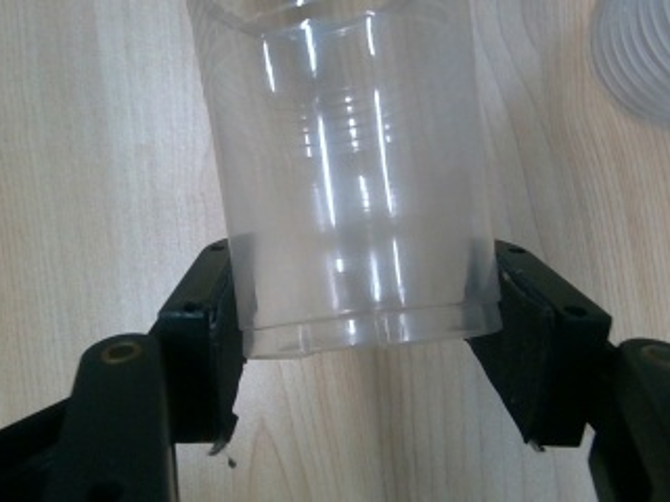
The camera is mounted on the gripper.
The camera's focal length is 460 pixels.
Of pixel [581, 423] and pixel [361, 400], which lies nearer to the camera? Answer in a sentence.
The closer one is pixel [581, 423].
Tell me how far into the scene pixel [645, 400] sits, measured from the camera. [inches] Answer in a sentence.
Its depth is about 2.4 inches.
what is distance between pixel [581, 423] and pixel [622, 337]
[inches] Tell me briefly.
Just about 5.1 inches.
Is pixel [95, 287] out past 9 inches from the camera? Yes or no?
No
